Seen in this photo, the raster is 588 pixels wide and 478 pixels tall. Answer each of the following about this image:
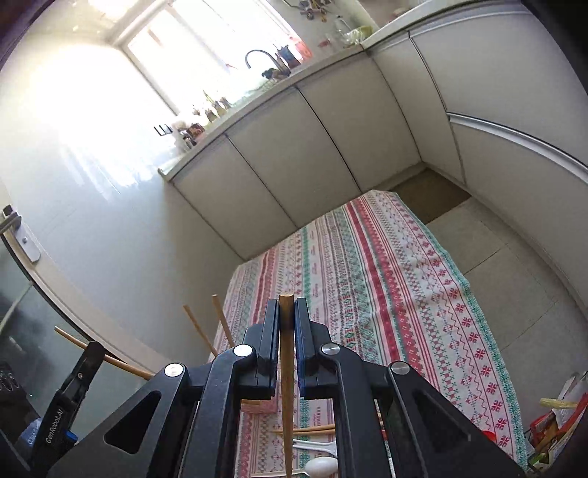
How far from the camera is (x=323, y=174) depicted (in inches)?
42.41

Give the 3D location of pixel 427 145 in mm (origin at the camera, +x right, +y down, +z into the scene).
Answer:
(672, -495, 849)

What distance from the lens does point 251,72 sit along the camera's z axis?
1079 mm

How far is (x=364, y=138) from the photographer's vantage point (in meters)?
0.959

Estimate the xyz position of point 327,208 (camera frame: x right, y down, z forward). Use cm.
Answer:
(21.6, -21.4, 118.9)

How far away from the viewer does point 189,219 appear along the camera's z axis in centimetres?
110.3

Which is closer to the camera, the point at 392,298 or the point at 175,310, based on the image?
the point at 392,298

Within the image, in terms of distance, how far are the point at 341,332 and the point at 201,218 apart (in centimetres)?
105.6

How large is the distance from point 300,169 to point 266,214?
0.306 meters

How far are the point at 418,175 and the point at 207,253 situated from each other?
1.233m

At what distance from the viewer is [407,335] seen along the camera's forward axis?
11.87 inches

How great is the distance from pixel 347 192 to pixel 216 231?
30.33 inches

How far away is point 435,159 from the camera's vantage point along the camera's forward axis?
849mm

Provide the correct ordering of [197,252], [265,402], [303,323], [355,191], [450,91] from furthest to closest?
[355,191]
[197,252]
[450,91]
[265,402]
[303,323]

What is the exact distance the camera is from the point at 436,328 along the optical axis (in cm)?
27.6

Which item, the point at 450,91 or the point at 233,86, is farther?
the point at 233,86

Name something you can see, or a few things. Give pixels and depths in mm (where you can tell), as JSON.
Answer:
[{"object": "white plastic fork", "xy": [316, 447]}, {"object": "white spoon", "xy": [320, 467]}, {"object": "cloth", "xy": [367, 275], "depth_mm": 447}]

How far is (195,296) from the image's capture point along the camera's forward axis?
0.901 meters
